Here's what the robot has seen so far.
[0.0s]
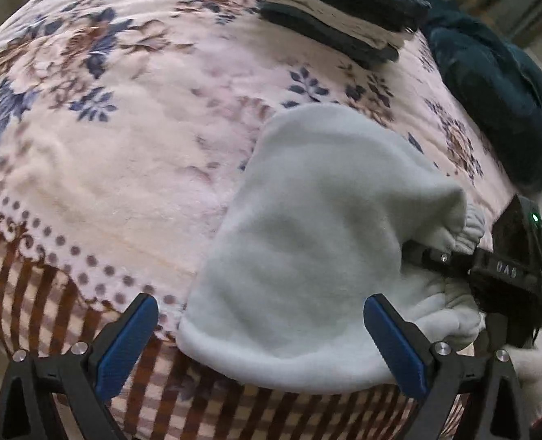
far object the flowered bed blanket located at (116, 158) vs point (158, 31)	Point (158, 31)
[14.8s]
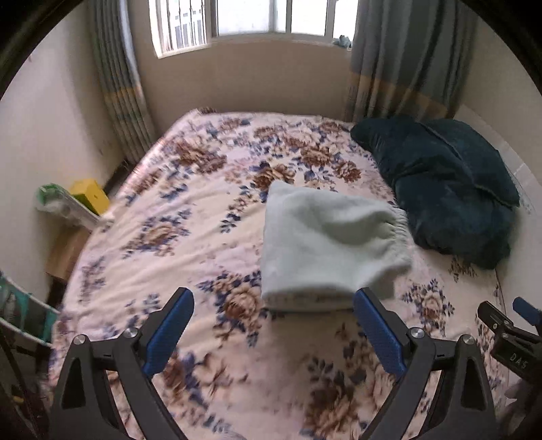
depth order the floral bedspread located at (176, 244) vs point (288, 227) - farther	The floral bedspread located at (176, 244)
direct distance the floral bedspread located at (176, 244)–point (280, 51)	122 cm
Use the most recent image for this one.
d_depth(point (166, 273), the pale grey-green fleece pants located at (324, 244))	18 cm
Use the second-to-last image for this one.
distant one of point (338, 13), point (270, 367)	Point (338, 13)
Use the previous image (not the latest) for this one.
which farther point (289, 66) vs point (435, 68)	Point (435, 68)
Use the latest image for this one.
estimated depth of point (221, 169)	80 cm
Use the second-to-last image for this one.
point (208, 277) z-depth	21 cm
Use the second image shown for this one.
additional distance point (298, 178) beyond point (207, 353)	36 cm
